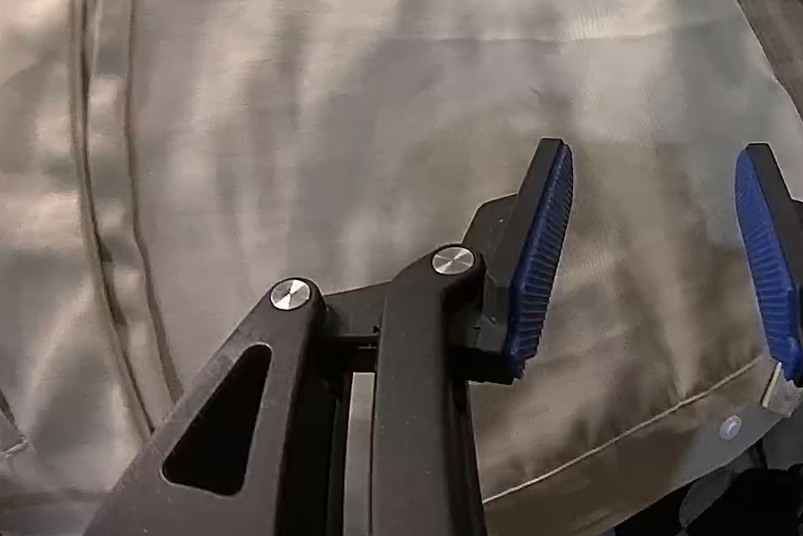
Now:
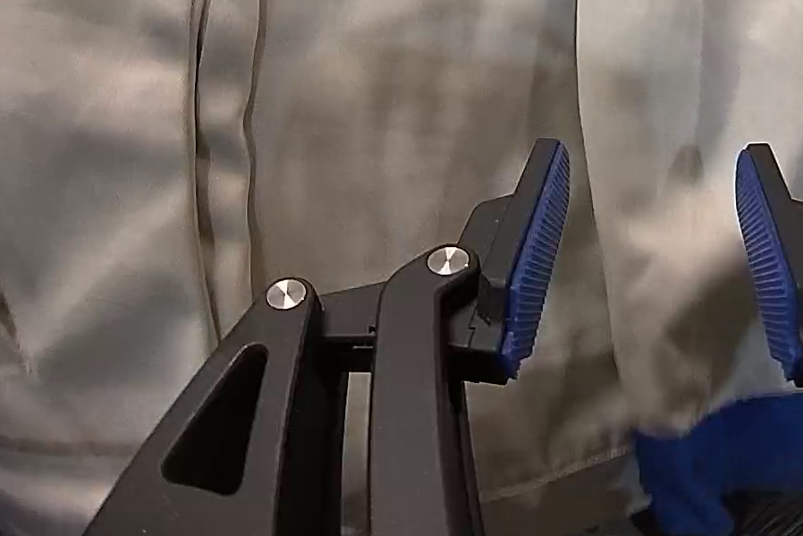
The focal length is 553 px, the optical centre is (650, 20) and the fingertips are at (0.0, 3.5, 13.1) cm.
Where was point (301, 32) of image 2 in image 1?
[161, 147]
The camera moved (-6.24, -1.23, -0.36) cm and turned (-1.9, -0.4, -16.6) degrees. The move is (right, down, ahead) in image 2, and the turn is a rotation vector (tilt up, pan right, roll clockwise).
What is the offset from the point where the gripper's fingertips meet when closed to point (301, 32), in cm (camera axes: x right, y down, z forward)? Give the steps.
In image 1: (161, 147)
Lens distortion: too large to triangulate
Depth: about 11.7 cm
Right of the camera: about -8.6 cm
Down from the camera: about 0.3 cm
Offset = (right, down, depth) - fingertips = (-8.6, 0.3, 11.7) - (0.0, 3.5, 13.1) = (-8.6, -3.2, -1.4) cm
Between the fingers? no
